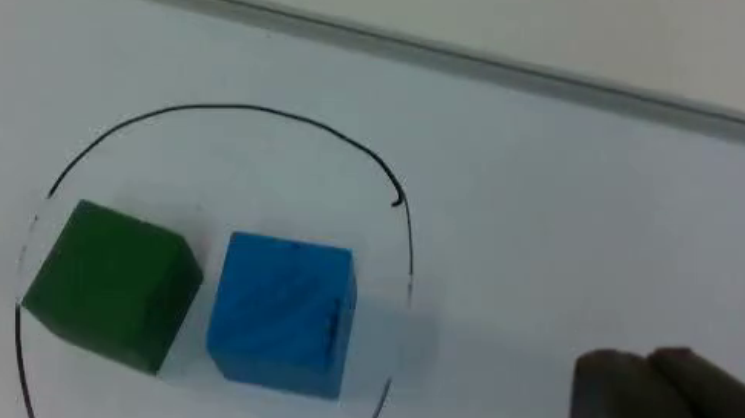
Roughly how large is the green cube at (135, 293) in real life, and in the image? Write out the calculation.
True size ≈ 6.4 cm
Endpoints: (51, 251), (184, 318)
Size in the image = √((184 − 51)² + (318 − 251)²) = 149 px
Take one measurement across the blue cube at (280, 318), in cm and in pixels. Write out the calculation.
True size ≈ 6.3 cm
Endpoints: (268, 387), (295, 241)
Size in the image = √((295 − 268)² + (387 − 241)²) = 148 px
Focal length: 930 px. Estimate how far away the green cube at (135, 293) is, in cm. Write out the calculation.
Depth = focal length × true size ÷ size in the image = 930 × 6.4 ÷ 149 = 39.9 cm
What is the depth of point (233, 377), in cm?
38.5
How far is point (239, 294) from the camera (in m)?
0.359
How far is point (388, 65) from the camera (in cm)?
46.4
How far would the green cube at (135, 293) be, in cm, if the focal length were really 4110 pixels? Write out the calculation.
Depth = focal length × true size ÷ size in the image = 4110 × 6.4 ÷ 149 = 176.5 cm
